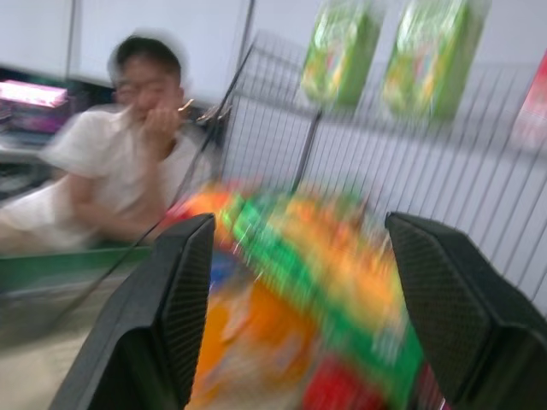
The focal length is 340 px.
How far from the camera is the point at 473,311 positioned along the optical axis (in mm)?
62

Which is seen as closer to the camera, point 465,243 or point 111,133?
point 465,243

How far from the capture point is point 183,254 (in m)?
0.075

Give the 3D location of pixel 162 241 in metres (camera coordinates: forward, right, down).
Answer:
(0.079, -0.025, 0.009)

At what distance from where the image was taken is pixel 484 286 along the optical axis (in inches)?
2.52

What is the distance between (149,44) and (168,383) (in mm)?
969

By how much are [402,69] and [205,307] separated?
0.293m

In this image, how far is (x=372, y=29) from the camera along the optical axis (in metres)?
0.343

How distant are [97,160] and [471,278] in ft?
3.205

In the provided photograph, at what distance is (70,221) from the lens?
35.01 inches

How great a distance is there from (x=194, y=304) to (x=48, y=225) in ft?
3.204

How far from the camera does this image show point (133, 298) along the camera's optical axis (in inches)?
2.52

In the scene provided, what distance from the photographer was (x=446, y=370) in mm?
71

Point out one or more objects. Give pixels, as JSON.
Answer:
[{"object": "blurred green bag", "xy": [326, 266]}]

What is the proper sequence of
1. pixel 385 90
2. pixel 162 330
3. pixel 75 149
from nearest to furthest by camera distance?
1. pixel 162 330
2. pixel 385 90
3. pixel 75 149

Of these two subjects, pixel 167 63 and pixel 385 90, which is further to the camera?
pixel 167 63

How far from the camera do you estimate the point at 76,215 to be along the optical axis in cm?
89.2

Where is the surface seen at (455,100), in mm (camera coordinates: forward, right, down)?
(295, 162, -90)
